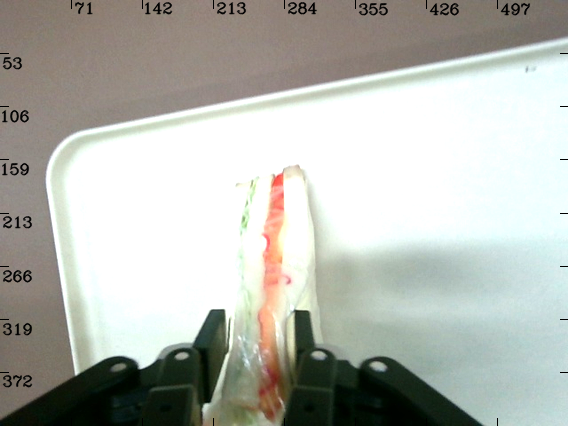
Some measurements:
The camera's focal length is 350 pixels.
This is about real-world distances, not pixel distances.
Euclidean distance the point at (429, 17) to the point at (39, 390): 14.7 in
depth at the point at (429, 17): 8.6 in
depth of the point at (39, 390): 9.8 in
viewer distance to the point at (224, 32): 9.2 in
